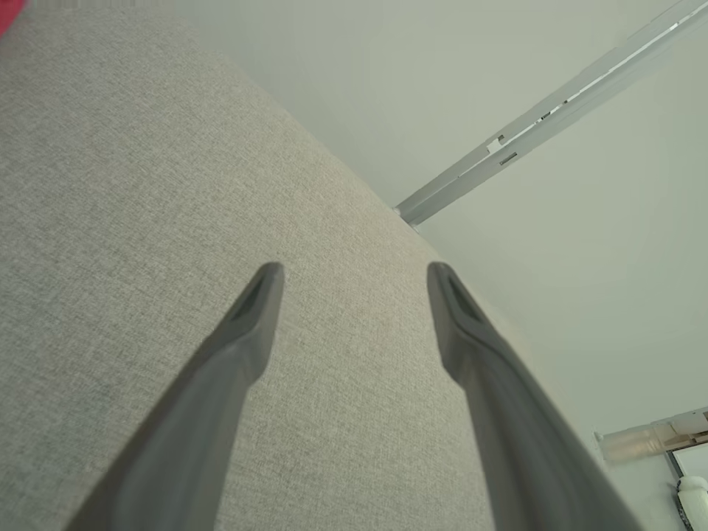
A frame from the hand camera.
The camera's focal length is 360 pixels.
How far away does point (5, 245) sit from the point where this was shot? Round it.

Point (5, 245) sits about 14 cm away.

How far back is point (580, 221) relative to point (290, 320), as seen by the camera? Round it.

My estimate is 58 cm.

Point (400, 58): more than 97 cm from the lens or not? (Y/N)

N

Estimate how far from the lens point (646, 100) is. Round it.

I'd say 63 cm.

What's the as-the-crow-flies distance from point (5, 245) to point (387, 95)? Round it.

That's roughly 64 cm.

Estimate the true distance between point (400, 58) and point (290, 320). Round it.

~57 cm

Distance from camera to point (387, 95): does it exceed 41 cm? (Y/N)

Y

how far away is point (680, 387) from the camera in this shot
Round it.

Maybe 118 cm.

